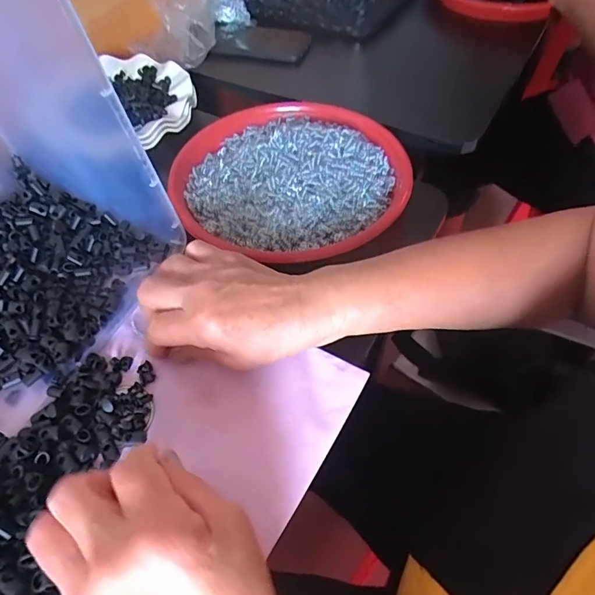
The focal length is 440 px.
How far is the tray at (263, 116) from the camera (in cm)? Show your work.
Edges: (167, 182), (413, 182)
True size ≈ 25.4 cm
Size in pixels = 413 − 167 = 246 px
Depth = focal length × true size / size in pixels = 440 × 25.4 / 246 = 45.4 cm
